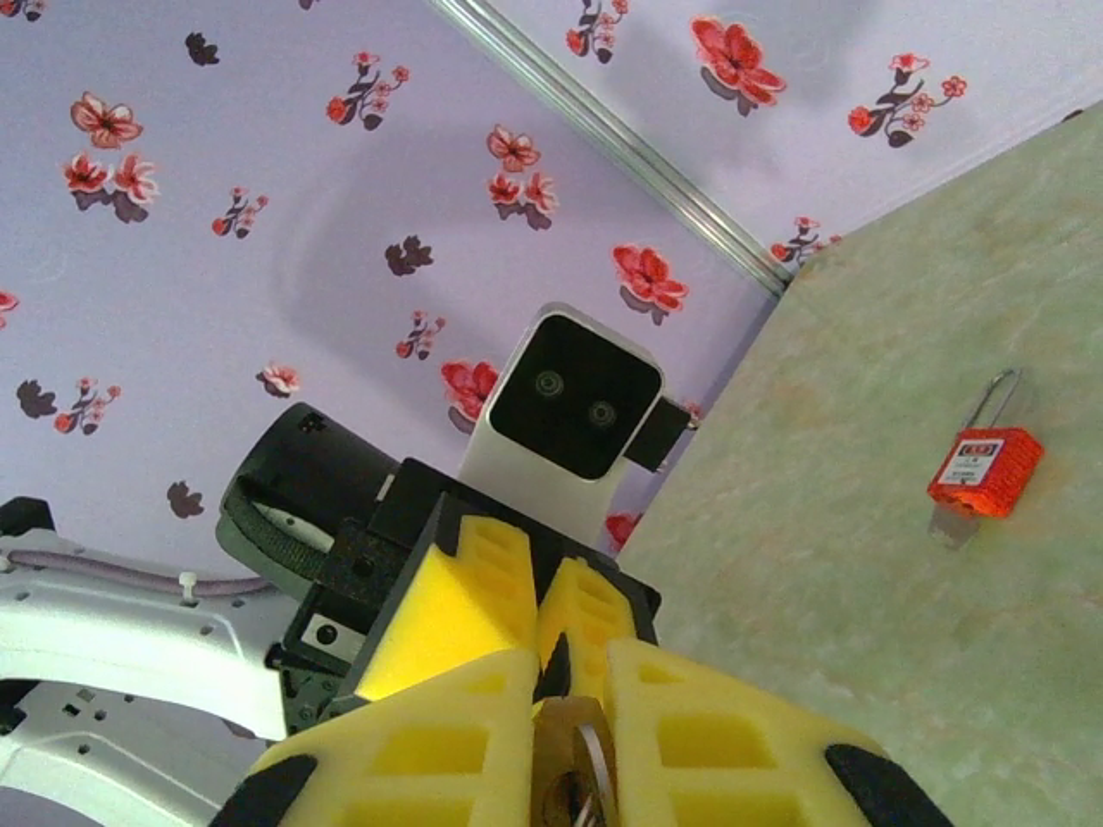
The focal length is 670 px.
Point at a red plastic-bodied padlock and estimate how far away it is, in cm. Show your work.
Location: (983, 478)
Opposite edges: (964, 427), (1034, 467)
Size in pixels = √((1034 − 964)² + (467 − 427)²) = 81 px
Physical size ≈ 4.1 cm
Distance from the camera = focal length × physical size ÷ size in pixels = 670 × 4.1 ÷ 81 = 33.9 cm
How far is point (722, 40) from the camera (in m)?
0.689
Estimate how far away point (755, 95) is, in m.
0.719
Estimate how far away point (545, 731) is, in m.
0.075
